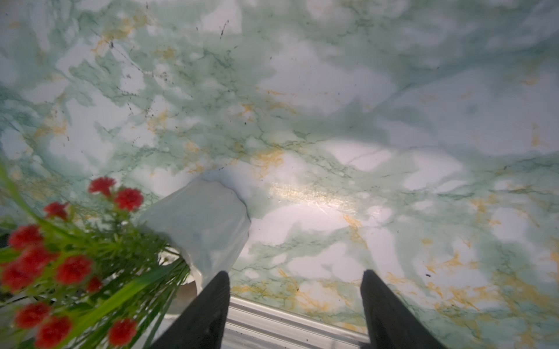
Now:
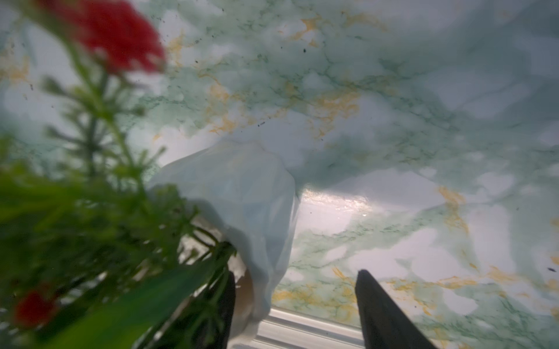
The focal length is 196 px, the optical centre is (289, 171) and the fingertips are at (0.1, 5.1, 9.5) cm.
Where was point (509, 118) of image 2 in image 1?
[382, 170]
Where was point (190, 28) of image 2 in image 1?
[171, 106]
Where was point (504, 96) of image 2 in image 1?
[376, 157]
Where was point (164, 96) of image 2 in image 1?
[156, 148]
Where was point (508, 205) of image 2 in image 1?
[391, 229]
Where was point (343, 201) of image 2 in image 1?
[280, 222]
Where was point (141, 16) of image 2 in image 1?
[140, 98]
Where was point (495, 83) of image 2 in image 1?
[369, 148]
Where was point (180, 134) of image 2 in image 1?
[167, 173]
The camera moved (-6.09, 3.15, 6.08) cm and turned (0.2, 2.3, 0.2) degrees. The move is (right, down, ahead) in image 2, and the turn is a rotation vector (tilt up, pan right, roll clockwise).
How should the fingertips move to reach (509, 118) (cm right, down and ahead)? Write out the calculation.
Match in image 1: (382, 170)
Lens distortion: small
Corrected for the turn = (382, 170) rotated by (-0.2, -2.3, -0.2) degrees = (373, 170)
Disparity in x = 373 − 509 = -136 px
Pixels from centre = 373 − 289 = 84 px
Depth = (focal length × move right − pixels from centre × move ahead) ÷ disparity = (196 × (-6.09) − 84 × 6.08) ÷ (-136) = (-1193.64 − 510.72) ÷ (-136) = -1704.36 ÷ (-136) = 12.5 cm
Right of the camera ≈ 14.0 cm
Down from the camera ≈ -3.2 cm
From the fingertips = (right, down, depth) − fingertips = (14.0, -3.2, 12.5) − (0.1, 5.1, 9.5) = (13.9, -8.3, 3.0) cm
Between the fingers? no
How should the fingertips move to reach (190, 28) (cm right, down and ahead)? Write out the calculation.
Match in image 1: (171, 106)
Lens distortion: small
Corrected for the turn = (171, 106) rotated by (-0.2, -2.3, -0.2) degrees = (160, 106)
Disparity in y = 106 − 28 = 78 px
Pixels from centre = 106 − 171 = -65 px
Depth = (focal length × move down − pixels from centre × move ahead) ÷ disparity = (196 × 3.15 − (-65) × 6.08) ÷ 78 = (617.4 − (-395.2)) ÷ 78 = 1012.6 ÷ 78 = 13.0 cm
Right of the camera ≈ -6.7 cm
Down from the camera ≈ -8.9 cm
From the fingertips = (right, down, depth) − fingertips = (-6.7, -8.9, 13.0) − (0.1, 5.1, 9.5) = (-6.8, -14.0, 3.5) cm
Between the fingers? no
